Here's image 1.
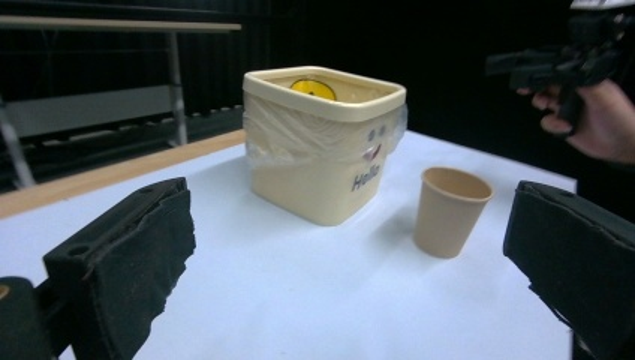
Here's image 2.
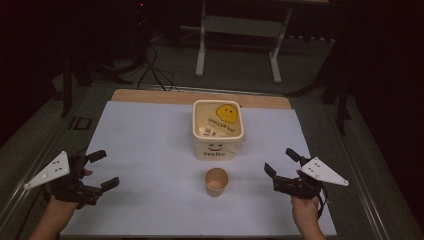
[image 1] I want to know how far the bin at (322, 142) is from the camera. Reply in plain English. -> That's 34.0 cm.
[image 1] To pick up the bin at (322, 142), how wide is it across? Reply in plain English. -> Something like 18.1 cm.
